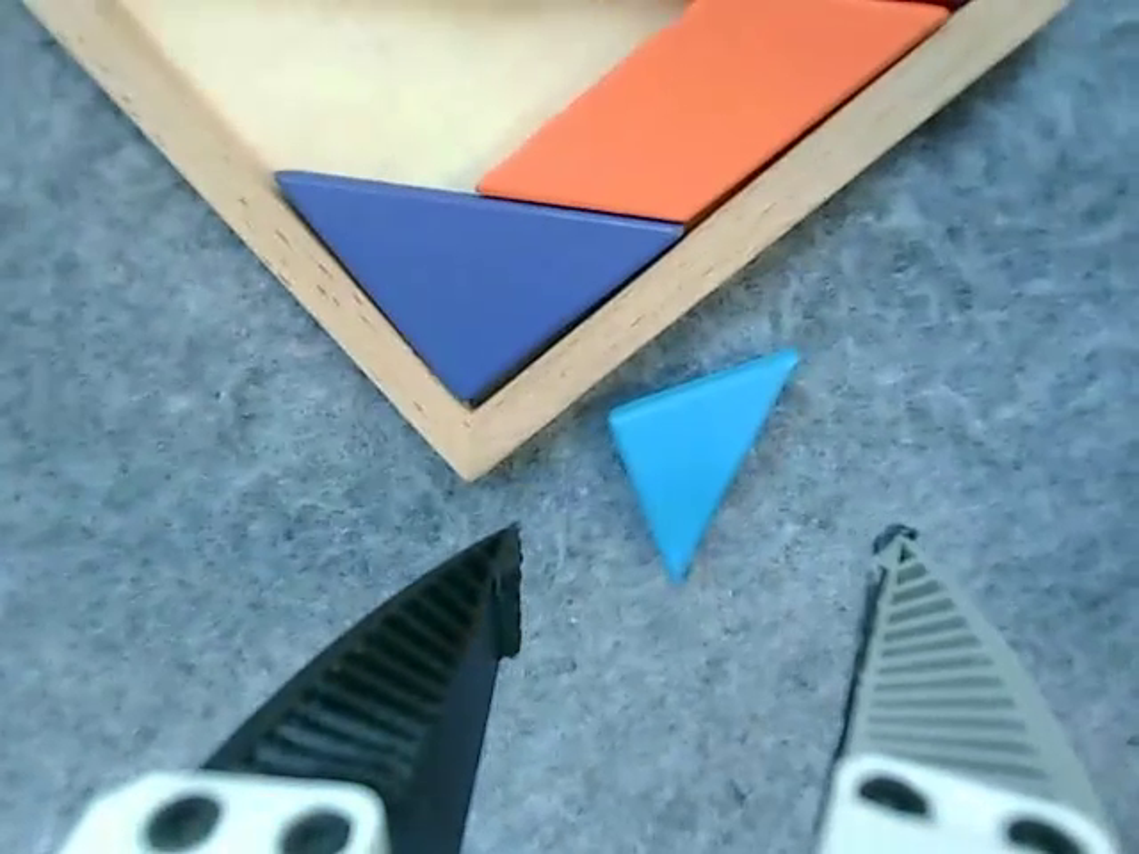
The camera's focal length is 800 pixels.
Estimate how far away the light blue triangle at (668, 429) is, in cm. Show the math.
Real size ≈ 2.3 cm
Opposite edges: (623, 406), (738, 466)
Apparent size = √((738 − 623)² + (466 − 406)²) = 130 px
Depth = focal length × real size ÷ apparent size = 800 × 2.3 ÷ 130 = 14.2 cm
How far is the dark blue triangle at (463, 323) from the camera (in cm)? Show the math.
Real size ≈ 3.3 cm
Opposite edges: (453, 395), (481, 196)
Apparent size = √((481 − 453)² + (395 − 196)²) = 201 px
Depth = focal length × real size ÷ apparent size = 800 × 3.3 ÷ 201 = 13.1 cm
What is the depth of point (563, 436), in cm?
15.0
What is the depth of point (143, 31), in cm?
13.0
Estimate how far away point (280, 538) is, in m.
0.159
